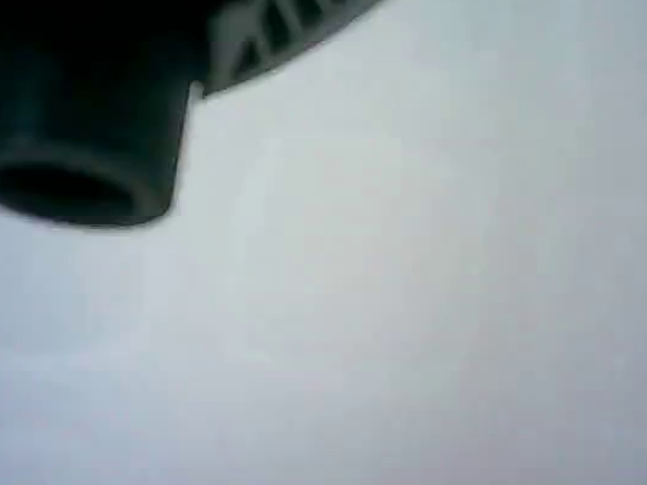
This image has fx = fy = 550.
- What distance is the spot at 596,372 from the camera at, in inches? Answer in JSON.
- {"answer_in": 10.5}
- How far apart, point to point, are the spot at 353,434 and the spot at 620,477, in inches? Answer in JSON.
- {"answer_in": 5.2}
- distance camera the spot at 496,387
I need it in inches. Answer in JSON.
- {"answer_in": 10.6}
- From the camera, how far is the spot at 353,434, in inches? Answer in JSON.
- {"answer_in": 10.8}
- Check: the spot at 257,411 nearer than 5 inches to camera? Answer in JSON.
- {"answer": false}
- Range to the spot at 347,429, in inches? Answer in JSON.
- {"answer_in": 10.8}
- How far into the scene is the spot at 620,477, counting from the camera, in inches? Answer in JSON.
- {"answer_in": 10.5}
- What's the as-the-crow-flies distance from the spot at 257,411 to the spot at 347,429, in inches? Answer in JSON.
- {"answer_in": 1.8}
